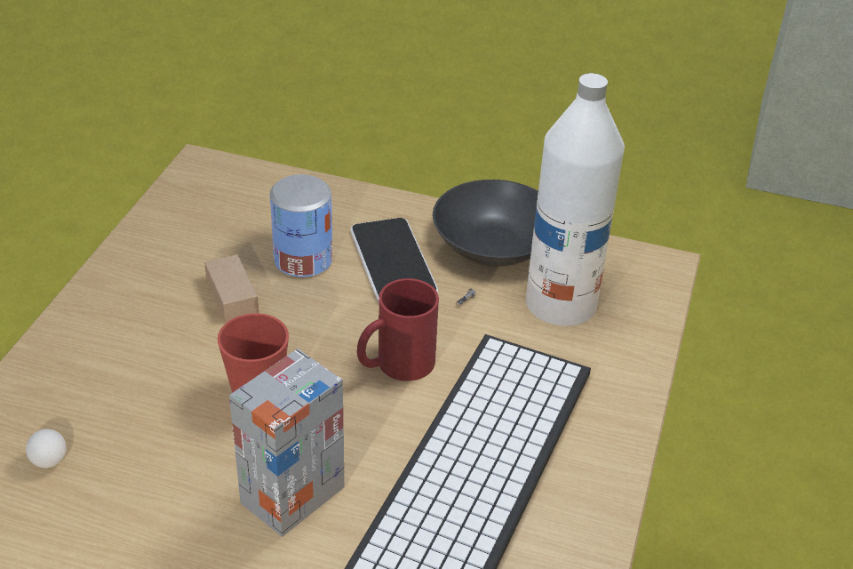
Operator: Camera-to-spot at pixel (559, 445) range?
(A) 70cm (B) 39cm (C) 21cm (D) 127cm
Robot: D
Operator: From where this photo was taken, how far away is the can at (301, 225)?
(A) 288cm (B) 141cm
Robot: B
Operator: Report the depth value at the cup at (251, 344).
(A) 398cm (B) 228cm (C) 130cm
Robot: C
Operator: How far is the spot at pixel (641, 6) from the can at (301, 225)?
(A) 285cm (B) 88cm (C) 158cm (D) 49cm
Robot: A
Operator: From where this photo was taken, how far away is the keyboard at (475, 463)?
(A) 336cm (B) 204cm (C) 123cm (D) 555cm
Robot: C
